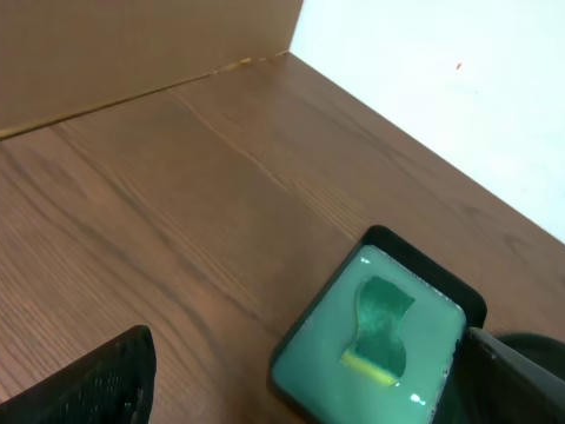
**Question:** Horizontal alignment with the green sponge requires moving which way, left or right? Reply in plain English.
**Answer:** It's right for the green sponge.

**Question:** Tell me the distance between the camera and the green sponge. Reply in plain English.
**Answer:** Approximately 16.5 inches.

